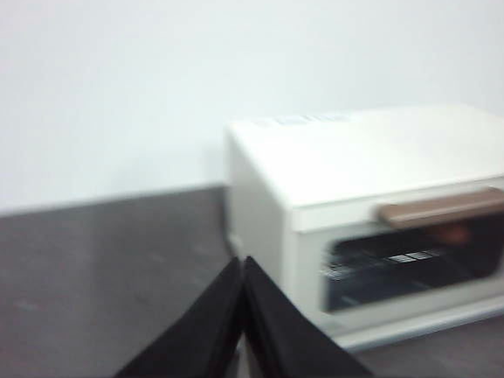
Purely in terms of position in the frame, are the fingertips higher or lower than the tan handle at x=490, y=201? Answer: lower
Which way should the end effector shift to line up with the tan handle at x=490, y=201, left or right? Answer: right
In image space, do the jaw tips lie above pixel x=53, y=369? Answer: yes
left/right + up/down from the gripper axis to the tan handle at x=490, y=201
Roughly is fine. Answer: right by 22 cm and down by 8 cm
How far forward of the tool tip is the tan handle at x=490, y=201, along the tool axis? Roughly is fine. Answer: roughly 22 cm
